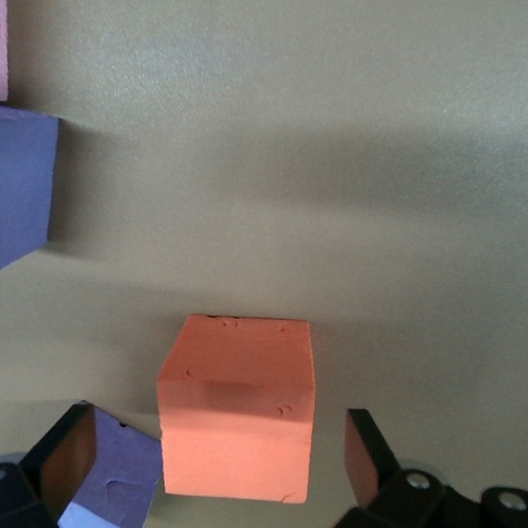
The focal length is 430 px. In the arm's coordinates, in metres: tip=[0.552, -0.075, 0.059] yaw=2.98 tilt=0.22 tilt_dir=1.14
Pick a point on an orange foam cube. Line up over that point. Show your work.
Orange foam cube: pixel (239, 424)
Spot straight below the gripper: (222, 419)
Error right in the picture ≈ 0.006 m
Error up in the picture ≈ -0.002 m
Picture right, in the arm's axes = (cos(yaw), sin(yaw)) = (cos(2.98), sin(2.98)) = (-0.987, 0.161)
Picture up, in the arm's axes = (-sin(yaw), cos(yaw)) = (-0.161, -0.987)
Move = error right × picture right + error up × picture up = 0.006 × (-0.987, 0.161) + (-0.002) × (-0.161, -0.987) = (-0.006, 0.003) m
Target = tip + move = (0.552, -0.075) + (-0.006, 0.003) = (0.546, -0.072) m
Distance to move = √((-0.006)² + 0.003²) = 0.007 m
Lined up before moving (within 0.02 m)? 0.007 < 0.02, so yes
